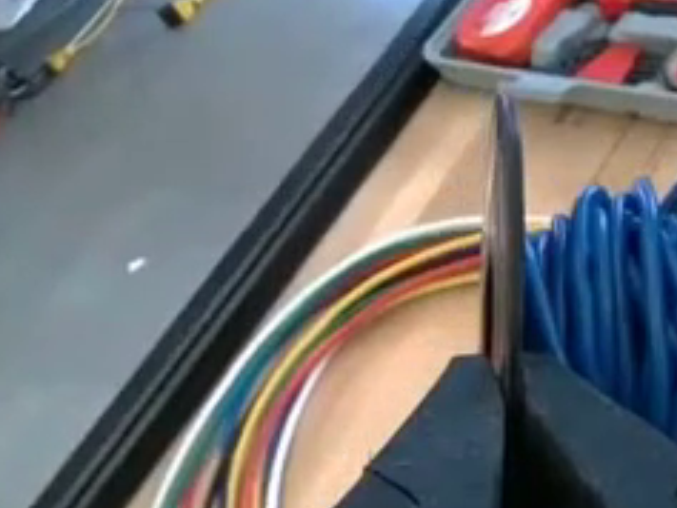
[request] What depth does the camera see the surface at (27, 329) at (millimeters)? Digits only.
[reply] 2273
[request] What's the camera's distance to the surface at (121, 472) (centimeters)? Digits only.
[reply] 48.3
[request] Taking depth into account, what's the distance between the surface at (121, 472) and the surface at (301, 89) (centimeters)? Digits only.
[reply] 194.5
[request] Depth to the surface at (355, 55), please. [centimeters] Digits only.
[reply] 233.4
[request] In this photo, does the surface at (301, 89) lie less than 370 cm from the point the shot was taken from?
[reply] yep
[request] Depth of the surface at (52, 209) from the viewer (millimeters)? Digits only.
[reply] 2592
